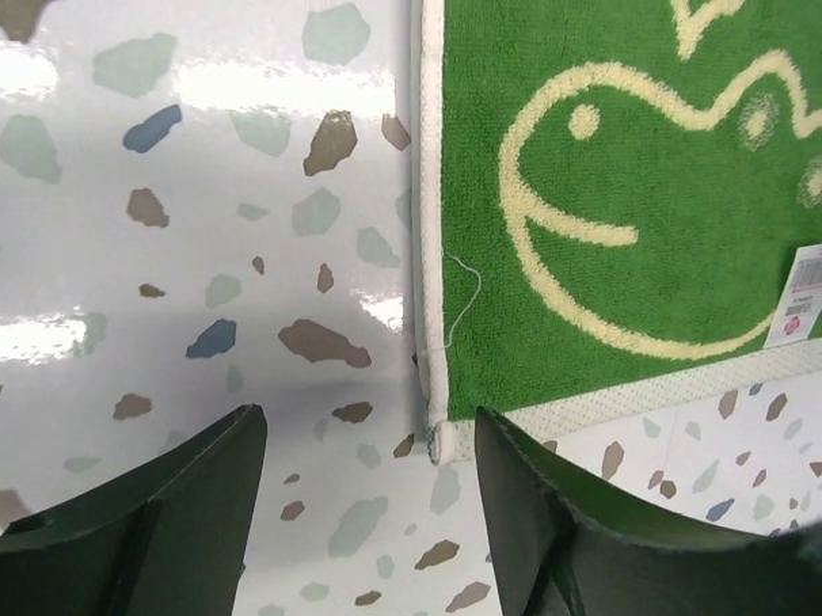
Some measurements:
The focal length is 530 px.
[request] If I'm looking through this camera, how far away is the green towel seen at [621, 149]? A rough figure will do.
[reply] Around 177 mm
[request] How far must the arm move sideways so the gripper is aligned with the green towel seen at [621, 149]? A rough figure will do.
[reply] Right 85 mm
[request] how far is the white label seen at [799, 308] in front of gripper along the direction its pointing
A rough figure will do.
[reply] Around 83 mm
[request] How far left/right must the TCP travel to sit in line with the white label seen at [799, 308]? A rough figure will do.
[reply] Right 191 mm
